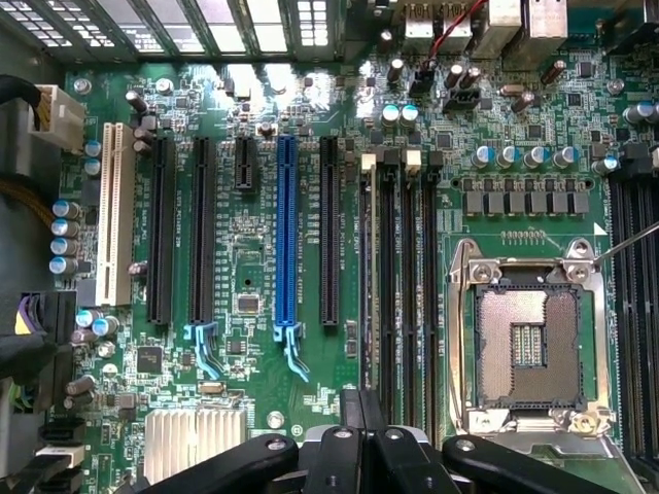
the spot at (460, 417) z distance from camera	7.5 inches
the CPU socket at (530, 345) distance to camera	7.6 inches
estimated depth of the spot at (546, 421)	7.4 inches
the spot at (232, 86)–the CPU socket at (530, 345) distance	7.7 inches
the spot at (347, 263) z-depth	7.8 inches
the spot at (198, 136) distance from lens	8.0 inches
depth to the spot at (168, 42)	7.5 inches
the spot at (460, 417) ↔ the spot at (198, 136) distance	7.4 inches
